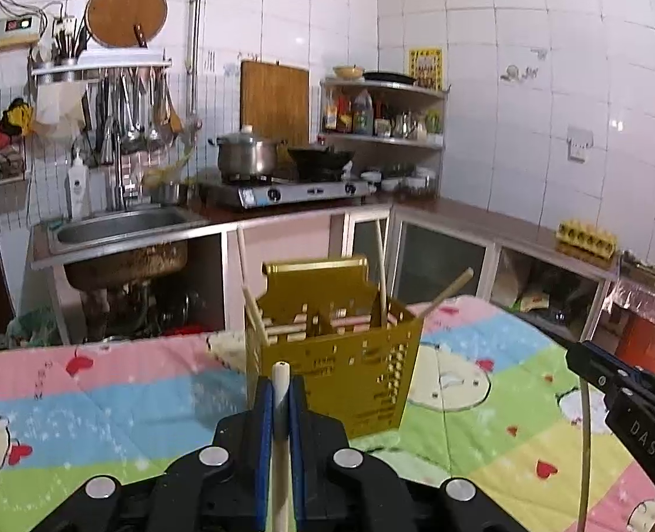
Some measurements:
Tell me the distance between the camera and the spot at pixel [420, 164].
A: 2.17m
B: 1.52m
A
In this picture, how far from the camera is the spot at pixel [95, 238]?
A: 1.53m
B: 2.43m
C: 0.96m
C
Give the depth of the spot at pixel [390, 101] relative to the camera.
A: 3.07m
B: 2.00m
B
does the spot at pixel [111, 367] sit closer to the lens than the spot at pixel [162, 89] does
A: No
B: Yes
B
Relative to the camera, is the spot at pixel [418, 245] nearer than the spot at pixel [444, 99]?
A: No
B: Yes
B
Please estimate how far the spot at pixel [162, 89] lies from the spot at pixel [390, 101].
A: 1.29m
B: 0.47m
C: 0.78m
A
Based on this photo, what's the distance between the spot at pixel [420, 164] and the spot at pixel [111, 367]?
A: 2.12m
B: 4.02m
A
